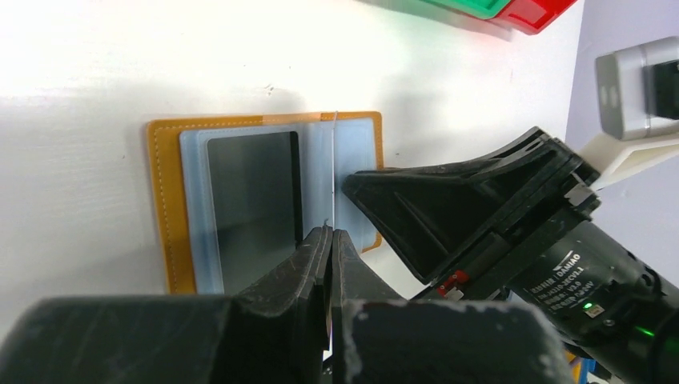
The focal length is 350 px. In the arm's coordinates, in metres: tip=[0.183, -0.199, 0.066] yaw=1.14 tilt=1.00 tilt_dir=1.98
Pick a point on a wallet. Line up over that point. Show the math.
Wallet: at (248, 171)
Where the gripper would land: (263, 211)
Gap right in the image ≈ -0.008 m
Gap up in the image ≈ 0.022 m
Image right, in the arm's axes = (cos(yaw), sin(yaw)) = (cos(1.14), sin(1.14)) = (0.418, 0.909)
Image up, in the arm's axes = (-sin(yaw), cos(yaw)) = (-0.909, 0.418)
Move = gap right · image right + gap up · image up = -0.008 · (0.418, 0.909) + 0.022 · (-0.909, 0.418) = (-0.023, 0.002) m
Goal = tip + move = (0.183, -0.199) + (-0.023, 0.002) = (0.160, -0.197) m
Length of the move = √((-0.023)² + 0.002²) = 0.023 m
Lined up before moving (within 0.02 m)? 0.023 ≥ 0.02, so no
